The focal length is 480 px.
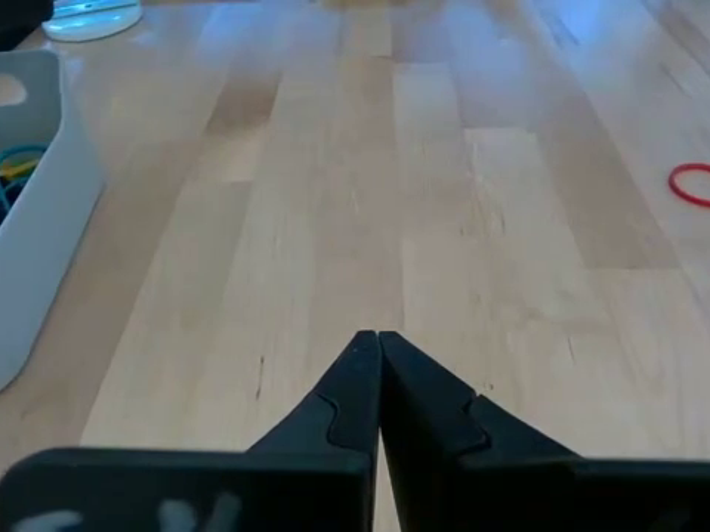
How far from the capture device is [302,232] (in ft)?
0.903

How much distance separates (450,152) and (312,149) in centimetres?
9.3

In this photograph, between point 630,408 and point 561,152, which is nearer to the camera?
point 630,408

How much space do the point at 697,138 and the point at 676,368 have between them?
0.630 ft

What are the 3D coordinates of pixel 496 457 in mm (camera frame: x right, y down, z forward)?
(16, 23, 57)

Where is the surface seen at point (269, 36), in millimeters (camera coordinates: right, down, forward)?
(-83, -222, 459)

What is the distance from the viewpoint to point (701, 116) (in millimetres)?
347

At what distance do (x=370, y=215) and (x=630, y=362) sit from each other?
149mm

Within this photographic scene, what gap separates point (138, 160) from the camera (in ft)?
1.070

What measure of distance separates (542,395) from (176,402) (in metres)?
0.156

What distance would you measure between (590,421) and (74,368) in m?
0.227

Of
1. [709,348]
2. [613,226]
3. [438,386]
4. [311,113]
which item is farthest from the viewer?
[311,113]

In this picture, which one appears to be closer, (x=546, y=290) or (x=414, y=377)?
(x=414, y=377)

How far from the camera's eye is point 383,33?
0.455 metres

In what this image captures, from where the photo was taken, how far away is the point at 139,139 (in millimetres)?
345

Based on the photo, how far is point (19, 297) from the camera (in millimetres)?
210

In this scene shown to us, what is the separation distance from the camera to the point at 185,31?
0.475 metres

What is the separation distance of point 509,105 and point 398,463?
33.6 centimetres

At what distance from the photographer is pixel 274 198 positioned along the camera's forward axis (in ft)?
0.972

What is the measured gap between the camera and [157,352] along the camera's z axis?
220 millimetres

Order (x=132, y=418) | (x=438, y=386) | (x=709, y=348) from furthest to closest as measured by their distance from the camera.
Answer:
(x=709, y=348), (x=132, y=418), (x=438, y=386)

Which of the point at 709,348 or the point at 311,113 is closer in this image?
the point at 709,348

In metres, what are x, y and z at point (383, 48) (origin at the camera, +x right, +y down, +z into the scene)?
(0.025, -0.195, 0.433)
